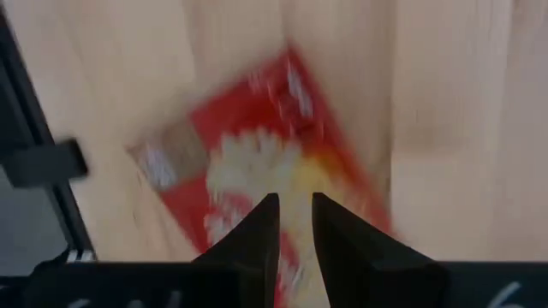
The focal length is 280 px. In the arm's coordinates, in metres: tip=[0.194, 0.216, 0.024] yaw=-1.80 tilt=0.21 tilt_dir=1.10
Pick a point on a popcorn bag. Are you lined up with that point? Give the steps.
Popcorn bag: pixel (255, 145)
Where the gripper would land: (306, 171)
Error right in the picture ≈ -0.027 m
Error up in the picture ≈ 0.013 m
Picture right, in the arm's axes = (cos(yaw), sin(yaw)) = (cos(-1.80), sin(-1.80)) = (-0.227, -0.974)
Picture up, in the arm's axes = (-sin(yaw), cos(yaw)) = (0.974, -0.227)
Move = error right · picture right + error up · picture up = -0.027 · (-0.227, -0.974) + 0.013 · (0.974, -0.227) = (0.019, 0.023) m
New position = tip + move = (0.194, 0.216) + (0.019, 0.023) = (0.213, 0.239) m
Length of the move = √(0.019² + 0.023²) = 0.030 m
Lined up (within 0.02 m)? 0.030 ≥ 0.02, so no
